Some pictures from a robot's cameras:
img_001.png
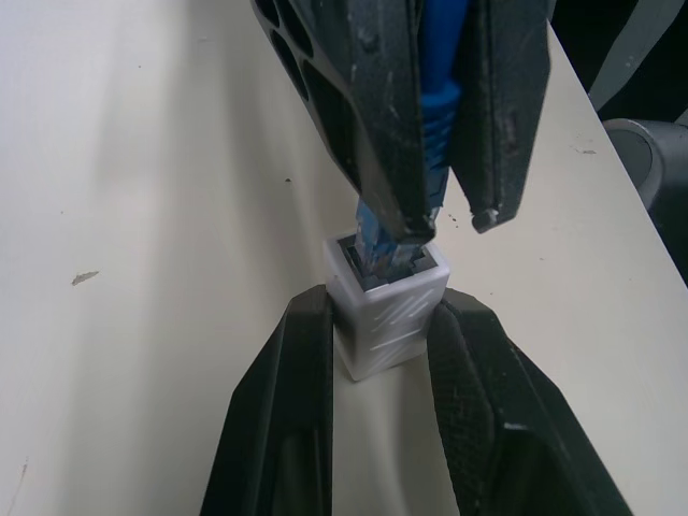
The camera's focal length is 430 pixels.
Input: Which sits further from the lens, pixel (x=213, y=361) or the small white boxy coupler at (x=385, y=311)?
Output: pixel (x=213, y=361)
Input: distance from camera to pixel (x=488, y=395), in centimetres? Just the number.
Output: 6.2
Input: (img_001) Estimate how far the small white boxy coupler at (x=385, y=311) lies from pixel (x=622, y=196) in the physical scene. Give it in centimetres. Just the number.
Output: 11.1
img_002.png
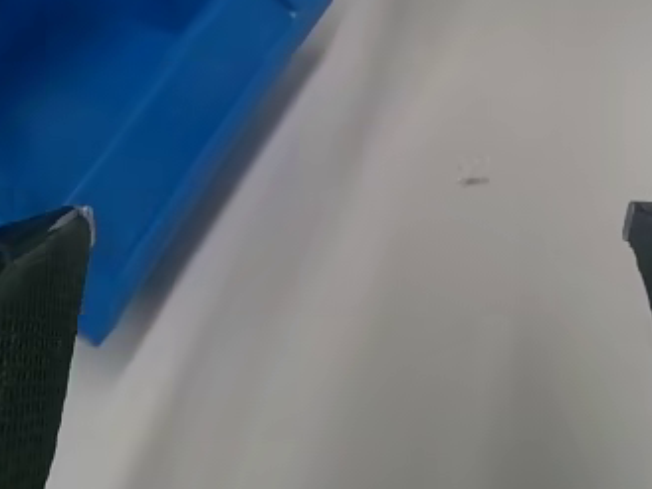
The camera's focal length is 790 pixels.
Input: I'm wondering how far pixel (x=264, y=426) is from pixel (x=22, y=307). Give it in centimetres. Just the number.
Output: 12.9
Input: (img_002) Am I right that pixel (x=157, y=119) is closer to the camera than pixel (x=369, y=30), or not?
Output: yes
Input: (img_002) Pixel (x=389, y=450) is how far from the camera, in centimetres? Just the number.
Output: 19.1
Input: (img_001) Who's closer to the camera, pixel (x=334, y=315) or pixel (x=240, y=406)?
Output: pixel (x=240, y=406)
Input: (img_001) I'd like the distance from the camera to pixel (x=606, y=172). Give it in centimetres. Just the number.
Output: 14.8
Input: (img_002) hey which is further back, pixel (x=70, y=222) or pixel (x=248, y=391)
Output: pixel (x=248, y=391)
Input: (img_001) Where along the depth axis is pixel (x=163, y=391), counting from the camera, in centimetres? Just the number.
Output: 10.3
